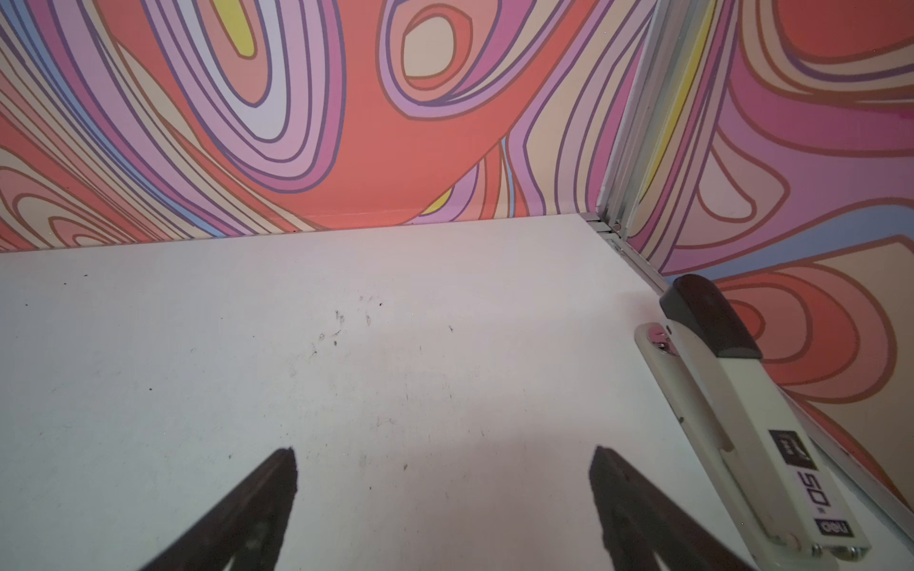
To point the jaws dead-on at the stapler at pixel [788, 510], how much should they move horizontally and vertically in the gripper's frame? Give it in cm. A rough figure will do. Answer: right 16 centimetres; down 7 centimetres
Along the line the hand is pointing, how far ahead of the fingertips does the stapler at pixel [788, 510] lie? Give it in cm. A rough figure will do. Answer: 3 centimetres
